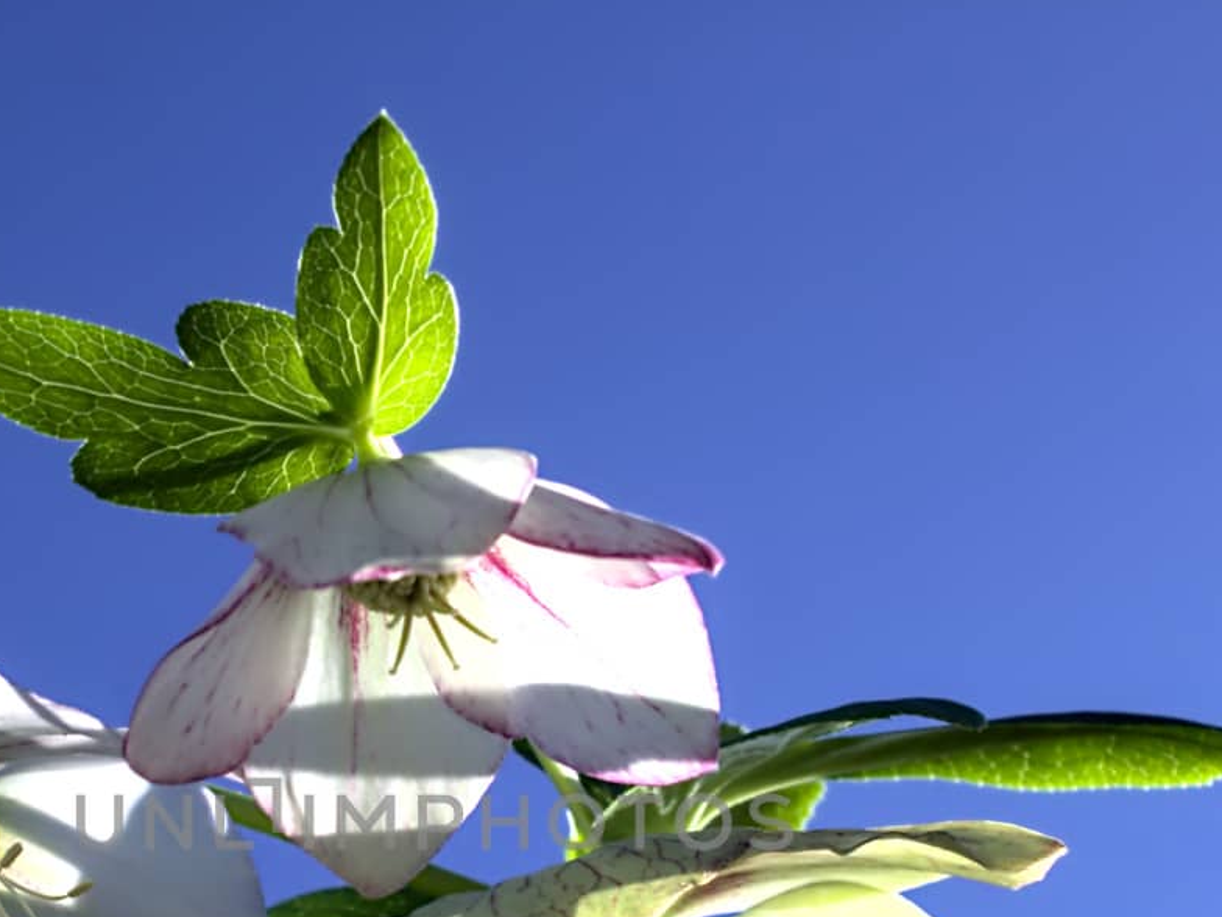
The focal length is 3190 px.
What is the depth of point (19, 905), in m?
0.256
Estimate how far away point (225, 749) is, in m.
0.235
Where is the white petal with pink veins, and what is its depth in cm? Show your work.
Position in the image: (390, 516)
Edges: (225, 532), (532, 487)
Size in pixels = sqrt((532 - 225)**2 + (532 - 487)**2) = 310 px
Actual size ~ 2.2 cm
Distance = focal length * actual size / size in pixels = 3190 * 2.2 / 310 = 22.6 cm
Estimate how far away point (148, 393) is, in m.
0.248
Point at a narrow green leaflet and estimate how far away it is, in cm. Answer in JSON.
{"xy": [1073, 755], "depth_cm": 26.6}
